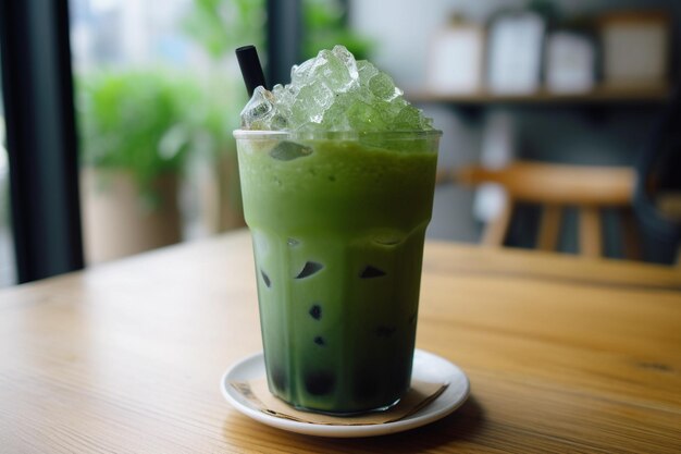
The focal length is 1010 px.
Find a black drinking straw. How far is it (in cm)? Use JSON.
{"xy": [250, 68], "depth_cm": 48.6}
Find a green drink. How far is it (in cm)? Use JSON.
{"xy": [338, 258], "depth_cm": 45.7}
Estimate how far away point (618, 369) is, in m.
0.540
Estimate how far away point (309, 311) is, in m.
0.464
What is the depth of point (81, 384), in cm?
50.2
